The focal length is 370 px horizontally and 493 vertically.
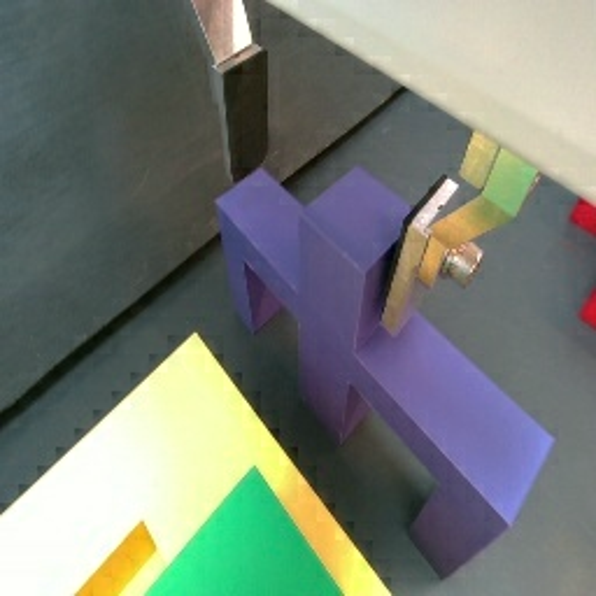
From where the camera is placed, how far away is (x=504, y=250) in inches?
9.91

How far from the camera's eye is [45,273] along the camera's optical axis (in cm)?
20.3

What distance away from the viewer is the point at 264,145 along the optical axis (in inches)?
6.77

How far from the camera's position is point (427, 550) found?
15.9 cm

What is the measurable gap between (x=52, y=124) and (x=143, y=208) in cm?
5.8

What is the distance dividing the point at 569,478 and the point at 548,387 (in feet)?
0.124

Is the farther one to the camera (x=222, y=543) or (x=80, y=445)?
(x=80, y=445)

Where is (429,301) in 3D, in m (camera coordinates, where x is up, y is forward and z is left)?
(0.000, 0.233, -0.089)

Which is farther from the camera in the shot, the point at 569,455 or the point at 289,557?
the point at 569,455

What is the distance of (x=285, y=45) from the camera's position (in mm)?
279

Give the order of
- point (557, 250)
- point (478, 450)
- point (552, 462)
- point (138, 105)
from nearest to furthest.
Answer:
point (478, 450)
point (552, 462)
point (138, 105)
point (557, 250)

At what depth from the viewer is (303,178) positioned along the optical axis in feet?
0.971

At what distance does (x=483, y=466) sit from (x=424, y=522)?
4.5 cm

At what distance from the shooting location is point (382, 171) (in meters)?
0.297

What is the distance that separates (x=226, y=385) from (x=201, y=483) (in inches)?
1.18

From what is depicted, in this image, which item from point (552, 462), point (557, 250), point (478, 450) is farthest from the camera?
point (557, 250)

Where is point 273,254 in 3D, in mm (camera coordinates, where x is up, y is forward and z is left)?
(15, 164, 8)

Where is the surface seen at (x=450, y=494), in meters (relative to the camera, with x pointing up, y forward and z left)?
(-0.050, 0.125, -0.055)

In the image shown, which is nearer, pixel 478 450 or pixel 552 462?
pixel 478 450

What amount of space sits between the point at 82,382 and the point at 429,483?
197 mm

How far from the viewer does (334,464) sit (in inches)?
7.31

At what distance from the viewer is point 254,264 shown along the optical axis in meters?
0.176

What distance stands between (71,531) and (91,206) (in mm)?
143
